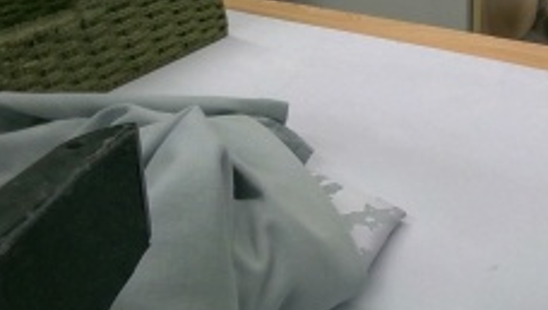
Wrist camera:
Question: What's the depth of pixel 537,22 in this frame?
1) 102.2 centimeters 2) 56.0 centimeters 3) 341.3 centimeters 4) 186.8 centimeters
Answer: 4

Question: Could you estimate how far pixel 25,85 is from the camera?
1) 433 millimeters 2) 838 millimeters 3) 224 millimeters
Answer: 1

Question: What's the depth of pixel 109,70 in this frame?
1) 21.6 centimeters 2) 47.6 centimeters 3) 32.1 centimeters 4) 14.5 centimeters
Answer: 2

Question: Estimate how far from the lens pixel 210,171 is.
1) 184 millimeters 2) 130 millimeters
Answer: 1

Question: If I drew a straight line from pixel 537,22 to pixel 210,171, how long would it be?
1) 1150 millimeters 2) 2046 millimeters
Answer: 2

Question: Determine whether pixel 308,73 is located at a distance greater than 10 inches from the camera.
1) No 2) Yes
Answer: 2

